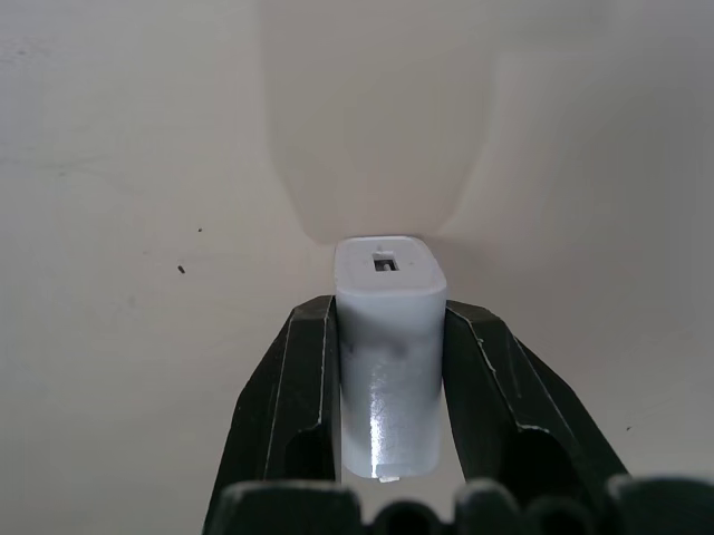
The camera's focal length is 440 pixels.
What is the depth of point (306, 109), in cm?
10.7
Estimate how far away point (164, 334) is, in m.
0.130
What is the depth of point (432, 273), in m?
0.091
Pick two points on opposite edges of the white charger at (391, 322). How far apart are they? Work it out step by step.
Actual size ~ 5.4 cm
Endpoints: (391, 236), (391, 480)
Size in the image = 480 - 236 = 244 px
